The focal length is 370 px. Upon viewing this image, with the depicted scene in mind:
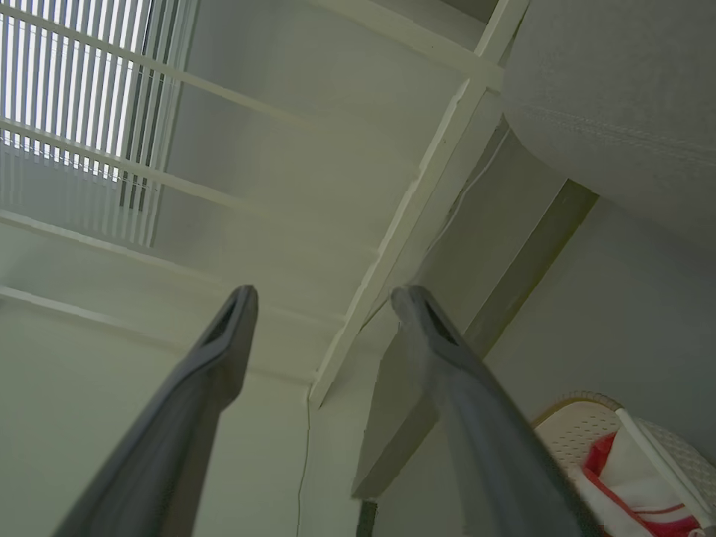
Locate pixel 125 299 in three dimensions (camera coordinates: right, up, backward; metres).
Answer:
(-0.603, -0.081, -0.881)

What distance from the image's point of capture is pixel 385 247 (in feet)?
2.64

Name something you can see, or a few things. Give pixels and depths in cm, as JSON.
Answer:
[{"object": "basket", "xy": [575, 436], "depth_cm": 47.5}]

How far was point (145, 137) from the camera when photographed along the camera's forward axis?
766 mm

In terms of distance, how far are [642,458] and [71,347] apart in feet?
3.55

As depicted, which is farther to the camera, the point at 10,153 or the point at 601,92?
the point at 10,153

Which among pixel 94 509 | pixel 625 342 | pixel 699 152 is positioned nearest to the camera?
pixel 94 509

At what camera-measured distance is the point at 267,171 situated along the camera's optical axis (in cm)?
94.7

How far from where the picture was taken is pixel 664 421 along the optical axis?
1.522 ft

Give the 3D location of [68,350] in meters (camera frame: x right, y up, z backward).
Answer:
(-0.704, -0.203, -0.805)

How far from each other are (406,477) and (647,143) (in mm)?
891

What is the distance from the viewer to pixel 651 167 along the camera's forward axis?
0.810 feet

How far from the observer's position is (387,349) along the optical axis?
43.14 inches

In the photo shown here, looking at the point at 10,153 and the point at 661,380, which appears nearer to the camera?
the point at 661,380

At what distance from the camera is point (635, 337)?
532 mm

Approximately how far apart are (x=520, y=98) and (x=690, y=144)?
203mm

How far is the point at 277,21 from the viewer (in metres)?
0.81

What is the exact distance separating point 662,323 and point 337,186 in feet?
2.38
